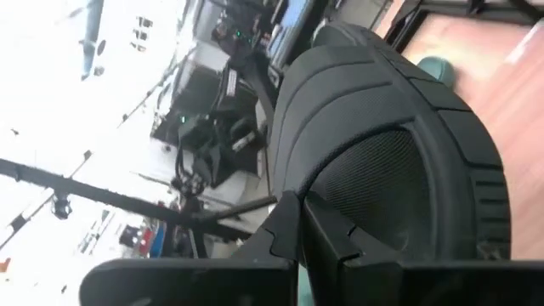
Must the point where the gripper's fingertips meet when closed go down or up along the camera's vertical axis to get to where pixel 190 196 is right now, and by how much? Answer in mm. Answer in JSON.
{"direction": "down", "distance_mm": 61}

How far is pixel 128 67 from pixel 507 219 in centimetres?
420.7

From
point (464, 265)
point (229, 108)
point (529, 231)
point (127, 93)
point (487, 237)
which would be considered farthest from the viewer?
point (127, 93)

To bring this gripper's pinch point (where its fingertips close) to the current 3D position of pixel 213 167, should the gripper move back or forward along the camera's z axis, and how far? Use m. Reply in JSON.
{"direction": "forward", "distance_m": 0.357}

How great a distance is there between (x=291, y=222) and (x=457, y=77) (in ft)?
1.513

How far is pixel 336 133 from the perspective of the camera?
9.1cm

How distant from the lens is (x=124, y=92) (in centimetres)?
372.6

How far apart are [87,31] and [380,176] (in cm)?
423.0

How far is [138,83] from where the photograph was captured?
3719 millimetres

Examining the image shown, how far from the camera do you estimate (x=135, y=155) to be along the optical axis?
143.50 inches

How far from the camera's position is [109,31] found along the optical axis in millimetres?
3401

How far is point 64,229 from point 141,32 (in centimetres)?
246.0

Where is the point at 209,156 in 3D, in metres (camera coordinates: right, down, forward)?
(-0.111, 0.005, 0.480)

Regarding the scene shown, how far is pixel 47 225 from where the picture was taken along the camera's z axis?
2815 mm

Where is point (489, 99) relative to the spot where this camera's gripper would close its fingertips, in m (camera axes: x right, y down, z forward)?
(0.234, -0.080, 0.200)

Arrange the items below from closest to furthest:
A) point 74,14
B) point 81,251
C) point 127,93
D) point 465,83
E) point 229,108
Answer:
point 465,83 → point 229,108 → point 81,251 → point 74,14 → point 127,93

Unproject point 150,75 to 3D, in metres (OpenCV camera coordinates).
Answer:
(-1.640, -1.053, 3.679)

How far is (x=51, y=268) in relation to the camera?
269.1 cm

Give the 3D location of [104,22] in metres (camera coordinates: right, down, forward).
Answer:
(-2.073, -1.609, 3.346)

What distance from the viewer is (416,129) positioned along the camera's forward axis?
89 mm

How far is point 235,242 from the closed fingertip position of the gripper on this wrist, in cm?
77.4

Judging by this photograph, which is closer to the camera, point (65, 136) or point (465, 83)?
point (465, 83)

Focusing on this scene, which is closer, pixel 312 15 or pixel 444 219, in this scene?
pixel 444 219

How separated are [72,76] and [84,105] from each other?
0.379 metres

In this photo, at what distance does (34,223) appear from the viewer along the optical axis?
108.61 inches

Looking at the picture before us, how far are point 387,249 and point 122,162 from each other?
4.031 m

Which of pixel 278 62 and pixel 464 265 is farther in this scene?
pixel 278 62
